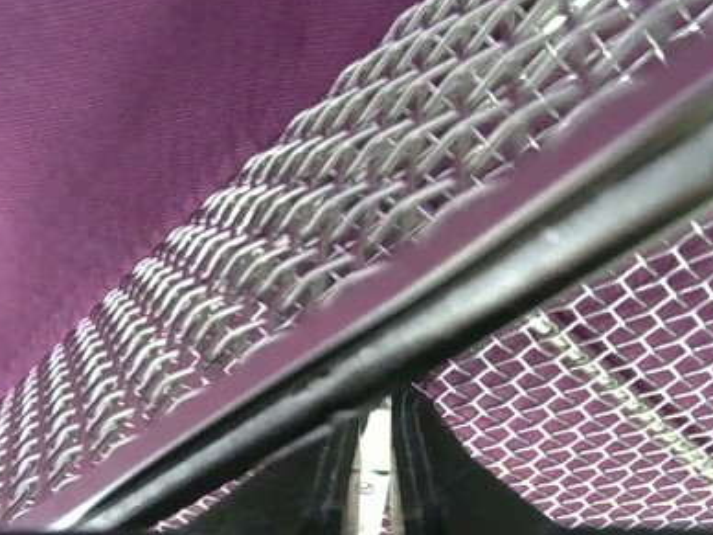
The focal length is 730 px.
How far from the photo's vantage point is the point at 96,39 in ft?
0.338

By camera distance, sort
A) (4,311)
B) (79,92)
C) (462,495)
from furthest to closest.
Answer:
(4,311)
(79,92)
(462,495)

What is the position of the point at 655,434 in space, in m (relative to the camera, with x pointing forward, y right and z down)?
(0.156, 0.066, 0.037)

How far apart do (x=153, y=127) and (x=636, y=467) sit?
12.9cm

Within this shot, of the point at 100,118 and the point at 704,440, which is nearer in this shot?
the point at 100,118

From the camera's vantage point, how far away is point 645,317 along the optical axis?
0.442 ft

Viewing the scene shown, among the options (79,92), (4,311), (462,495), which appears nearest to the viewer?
(462,495)

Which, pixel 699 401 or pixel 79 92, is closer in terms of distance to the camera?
pixel 79 92

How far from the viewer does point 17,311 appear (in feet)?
0.463

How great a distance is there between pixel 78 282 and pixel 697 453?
0.137 metres

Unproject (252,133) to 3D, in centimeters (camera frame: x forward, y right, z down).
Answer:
(11.1, -1.6, -2.0)

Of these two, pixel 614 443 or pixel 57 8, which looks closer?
pixel 57 8

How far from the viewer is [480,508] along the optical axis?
8.3 centimetres

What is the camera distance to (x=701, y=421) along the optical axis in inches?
6.01

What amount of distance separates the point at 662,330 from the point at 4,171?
0.120 meters

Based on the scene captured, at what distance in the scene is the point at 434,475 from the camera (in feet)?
0.310

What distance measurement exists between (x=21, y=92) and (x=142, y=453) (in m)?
0.056

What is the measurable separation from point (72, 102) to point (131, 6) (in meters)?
0.019

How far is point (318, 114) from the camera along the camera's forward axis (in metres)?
0.106

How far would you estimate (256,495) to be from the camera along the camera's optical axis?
9.0 cm

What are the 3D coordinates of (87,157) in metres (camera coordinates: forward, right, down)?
(0.116, -0.042, -0.017)

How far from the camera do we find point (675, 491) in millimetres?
169
